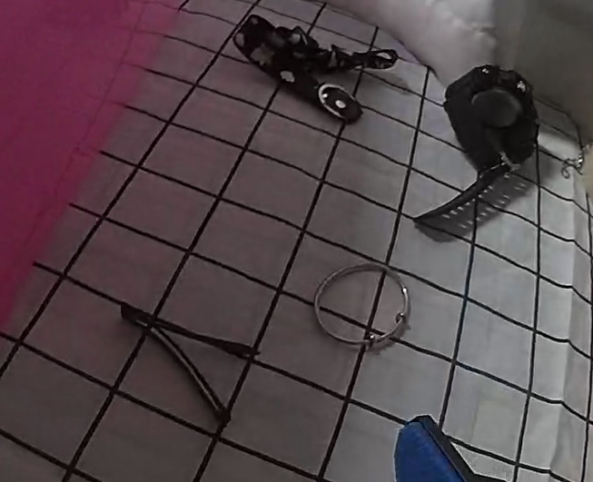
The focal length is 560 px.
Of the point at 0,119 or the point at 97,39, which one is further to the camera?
the point at 97,39

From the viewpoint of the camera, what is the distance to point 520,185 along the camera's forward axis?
0.352 meters

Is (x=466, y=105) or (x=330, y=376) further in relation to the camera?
(x=466, y=105)

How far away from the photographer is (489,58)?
1.133 ft

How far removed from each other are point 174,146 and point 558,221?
0.822 feet

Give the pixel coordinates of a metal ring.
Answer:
(361, 305)

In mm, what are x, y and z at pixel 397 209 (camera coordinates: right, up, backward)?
(57, 18, -312)

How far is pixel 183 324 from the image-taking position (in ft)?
0.791

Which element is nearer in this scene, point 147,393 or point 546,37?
point 147,393

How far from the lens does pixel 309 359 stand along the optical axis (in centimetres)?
24.7

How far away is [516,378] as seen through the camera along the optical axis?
26.7 cm

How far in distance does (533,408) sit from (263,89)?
0.245m

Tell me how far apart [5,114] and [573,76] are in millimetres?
425

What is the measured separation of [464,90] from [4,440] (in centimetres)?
31.3

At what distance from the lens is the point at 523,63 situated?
419 mm

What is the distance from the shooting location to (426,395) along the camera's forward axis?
0.251 metres

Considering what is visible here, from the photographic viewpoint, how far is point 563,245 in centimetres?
33.1

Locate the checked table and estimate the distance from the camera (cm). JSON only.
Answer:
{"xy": [278, 476], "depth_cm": 21.3}

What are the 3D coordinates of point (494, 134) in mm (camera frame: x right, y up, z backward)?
(140, 74, -368)
